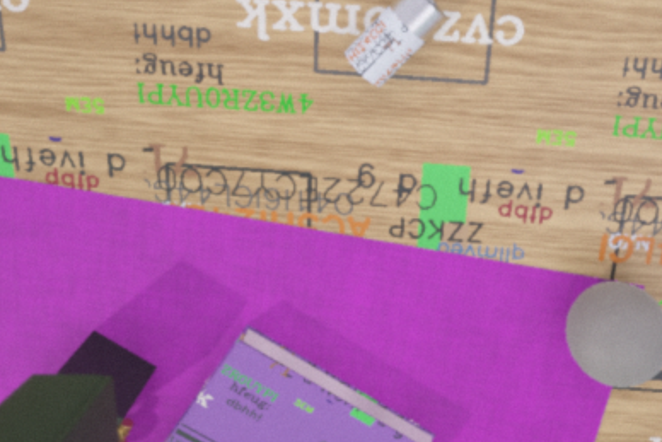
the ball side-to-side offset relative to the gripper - 4.0 in to the right
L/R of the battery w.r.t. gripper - left
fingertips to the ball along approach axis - 9.1 in
